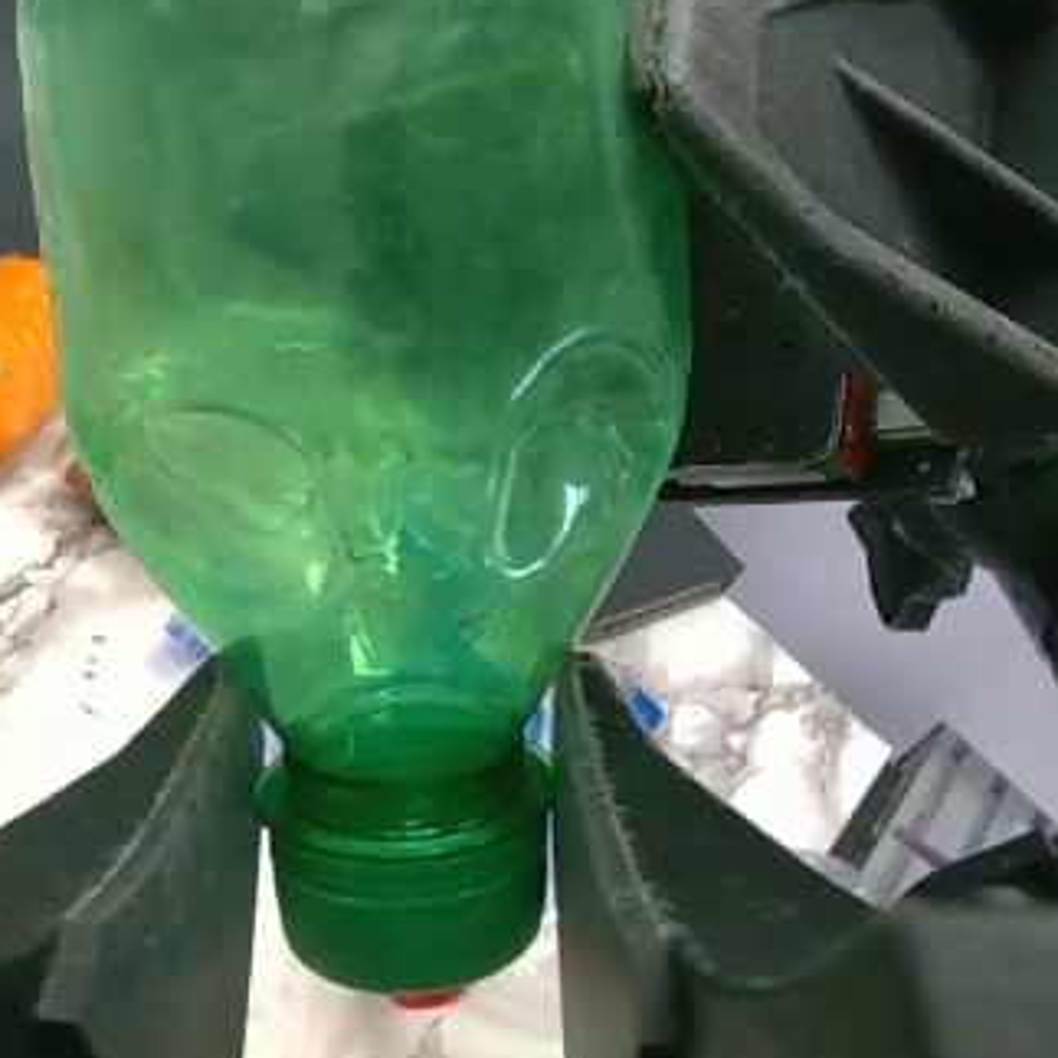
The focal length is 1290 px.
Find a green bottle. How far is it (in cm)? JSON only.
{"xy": [361, 201], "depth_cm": 10.9}
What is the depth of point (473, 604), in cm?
12.1
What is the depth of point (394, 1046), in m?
0.436
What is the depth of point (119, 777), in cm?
10.4
